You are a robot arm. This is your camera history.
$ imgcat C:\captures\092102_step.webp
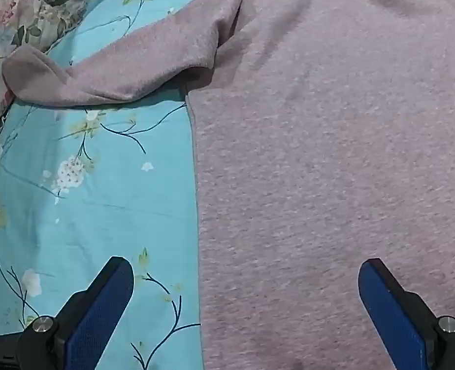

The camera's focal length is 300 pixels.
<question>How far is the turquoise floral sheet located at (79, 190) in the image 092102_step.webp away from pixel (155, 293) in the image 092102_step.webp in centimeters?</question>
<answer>Straight-line distance, the turquoise floral sheet located at (79, 190) in the image 092102_step.webp to pixel (155, 293) in the image 092102_step.webp: 15.1cm.</answer>
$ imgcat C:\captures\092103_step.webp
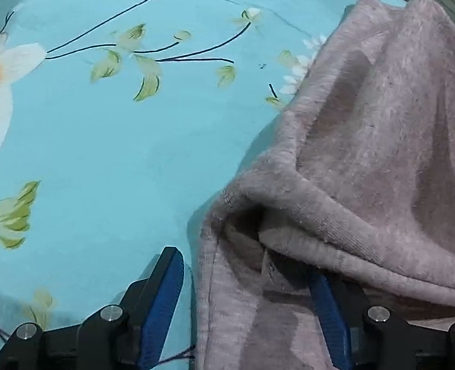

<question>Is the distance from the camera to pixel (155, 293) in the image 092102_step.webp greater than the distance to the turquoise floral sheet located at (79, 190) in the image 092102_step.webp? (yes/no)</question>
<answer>No</answer>
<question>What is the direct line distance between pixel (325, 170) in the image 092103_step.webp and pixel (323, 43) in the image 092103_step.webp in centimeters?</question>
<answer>The direct distance between pixel (325, 170) in the image 092103_step.webp and pixel (323, 43) in the image 092103_step.webp works out to 12.0cm.</answer>
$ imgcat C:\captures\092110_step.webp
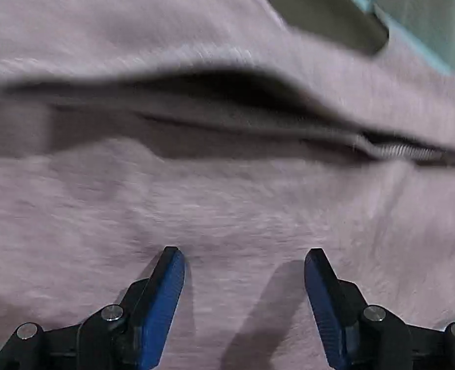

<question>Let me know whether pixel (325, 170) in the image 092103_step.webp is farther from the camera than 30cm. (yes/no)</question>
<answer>No</answer>
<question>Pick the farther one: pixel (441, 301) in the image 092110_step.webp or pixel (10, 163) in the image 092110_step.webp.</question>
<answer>Looking at pixel (441, 301) in the image 092110_step.webp and pixel (10, 163) in the image 092110_step.webp, the one further back is pixel (441, 301) in the image 092110_step.webp.</answer>
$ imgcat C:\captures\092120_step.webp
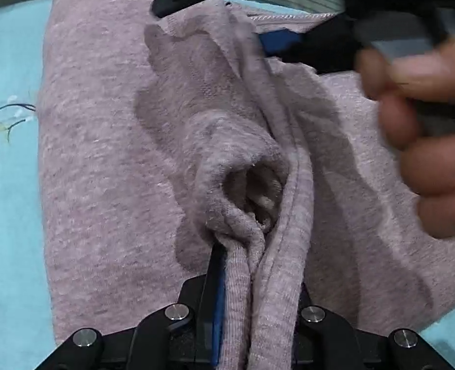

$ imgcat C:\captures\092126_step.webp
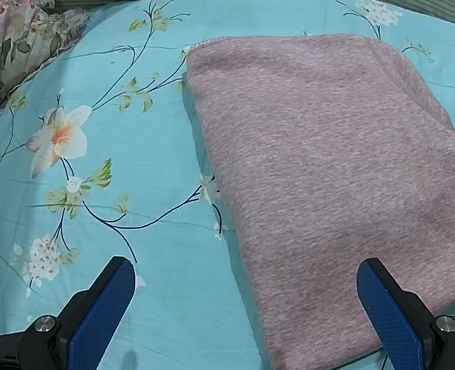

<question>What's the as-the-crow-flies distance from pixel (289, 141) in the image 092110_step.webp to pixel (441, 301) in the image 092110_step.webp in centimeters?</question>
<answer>The real-world distance between pixel (289, 141) in the image 092110_step.webp and pixel (441, 301) in the image 092110_step.webp is approximately 16.3cm.</answer>
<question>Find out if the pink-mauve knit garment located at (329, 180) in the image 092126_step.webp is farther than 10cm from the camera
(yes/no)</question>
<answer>Yes</answer>
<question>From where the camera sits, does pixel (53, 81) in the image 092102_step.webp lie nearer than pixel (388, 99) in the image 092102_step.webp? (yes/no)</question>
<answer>No</answer>
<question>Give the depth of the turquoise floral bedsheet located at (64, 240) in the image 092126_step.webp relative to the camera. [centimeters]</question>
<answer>Judging by eye, the turquoise floral bedsheet located at (64, 240) in the image 092126_step.webp is 26.1cm from the camera.</answer>
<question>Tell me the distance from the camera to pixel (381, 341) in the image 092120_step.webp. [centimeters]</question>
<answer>From the lens, pixel (381, 341) in the image 092120_step.webp is about 6.7cm away.</answer>
